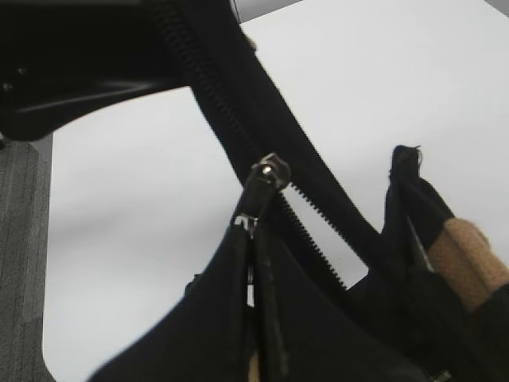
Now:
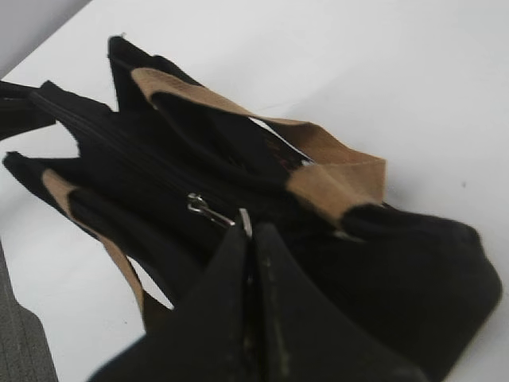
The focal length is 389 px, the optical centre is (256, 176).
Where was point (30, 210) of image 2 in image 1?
[89, 232]
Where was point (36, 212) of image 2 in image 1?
[97, 237]
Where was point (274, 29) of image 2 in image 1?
[453, 132]
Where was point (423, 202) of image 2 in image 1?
out of view
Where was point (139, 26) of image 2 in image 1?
[275, 69]
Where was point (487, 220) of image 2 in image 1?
out of view
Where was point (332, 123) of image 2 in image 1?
out of view
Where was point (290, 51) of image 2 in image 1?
[473, 165]
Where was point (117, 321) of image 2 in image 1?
out of view
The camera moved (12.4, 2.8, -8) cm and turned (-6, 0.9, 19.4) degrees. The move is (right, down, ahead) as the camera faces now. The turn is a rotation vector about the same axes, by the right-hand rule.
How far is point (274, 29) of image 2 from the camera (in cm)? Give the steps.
In image 1: (453, 132)
Lens distortion: small
With the camera's turn undone = (453, 132) rotated by (6, -0.9, -19.4) degrees = (417, 28)
Disparity in x = 417 − 274 = 143 px
Pixels from centre = 417 − 256 = 161 px
Depth = (focal length × move right − pixels from centre × move ahead) / disparity = (389 × 12.4 − 161 × (-8)) / 143 = (4823.6 − (-1288)) / 143 = 6111.6 / 143 = 42.7 cm
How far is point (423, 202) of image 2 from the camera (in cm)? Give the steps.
In image 1: out of view, so can't triangulate
Depth ≈ 30.0 cm
